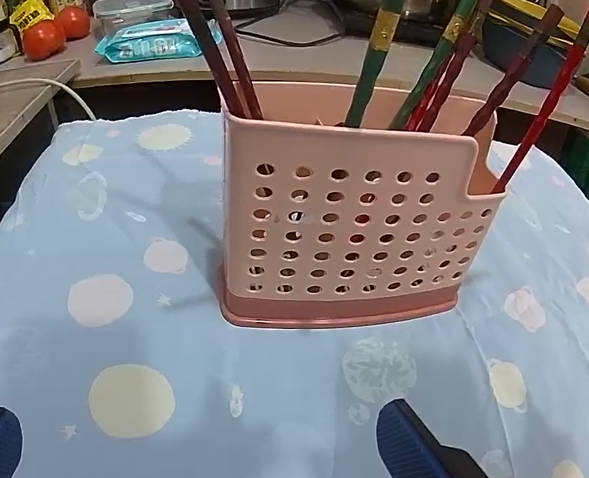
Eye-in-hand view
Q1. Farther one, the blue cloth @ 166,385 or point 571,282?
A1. point 571,282

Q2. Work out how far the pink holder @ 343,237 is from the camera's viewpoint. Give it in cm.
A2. about 25.4cm

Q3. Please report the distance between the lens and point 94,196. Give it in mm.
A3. about 376mm

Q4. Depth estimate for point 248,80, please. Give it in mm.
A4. about 240mm

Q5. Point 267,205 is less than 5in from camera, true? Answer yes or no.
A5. no

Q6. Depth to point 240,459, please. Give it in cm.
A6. about 22.2cm

